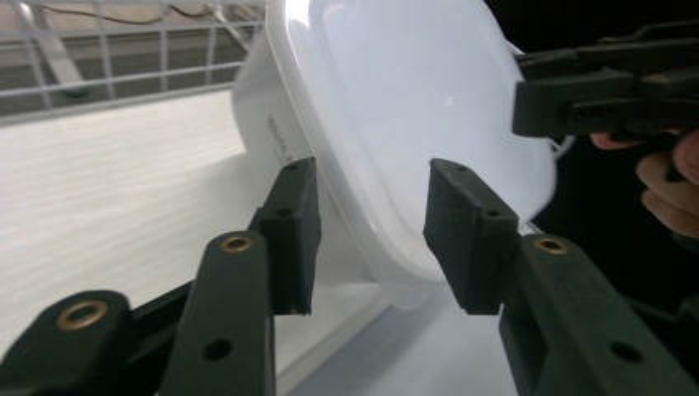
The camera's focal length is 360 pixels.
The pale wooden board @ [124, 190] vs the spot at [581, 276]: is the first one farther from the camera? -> yes
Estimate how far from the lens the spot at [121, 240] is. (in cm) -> 33.2 cm
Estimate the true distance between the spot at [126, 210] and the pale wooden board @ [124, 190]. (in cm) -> 2.6 cm
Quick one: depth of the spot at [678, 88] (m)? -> 0.126 m
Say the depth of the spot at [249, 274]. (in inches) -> 2.6 in
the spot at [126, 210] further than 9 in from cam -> yes
